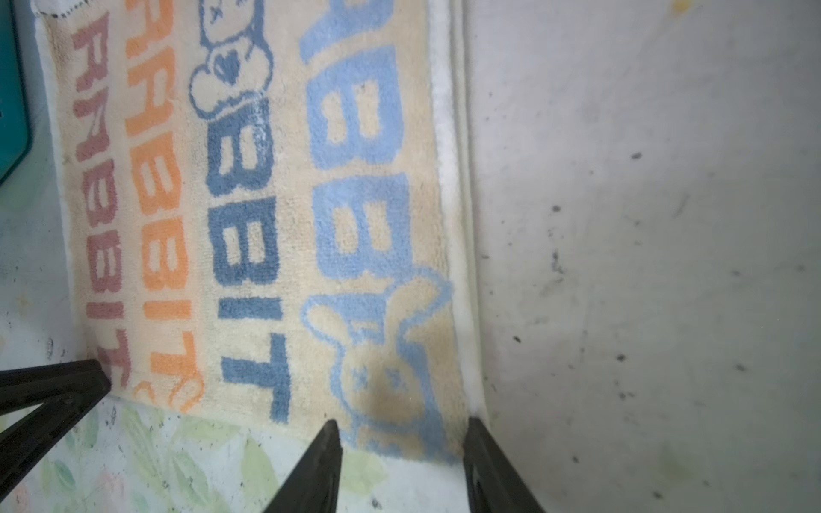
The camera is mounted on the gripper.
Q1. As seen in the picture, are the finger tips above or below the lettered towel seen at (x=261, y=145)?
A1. Below.

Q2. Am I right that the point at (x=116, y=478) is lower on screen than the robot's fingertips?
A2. Yes.

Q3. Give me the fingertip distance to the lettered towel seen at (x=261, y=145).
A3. 118 mm.

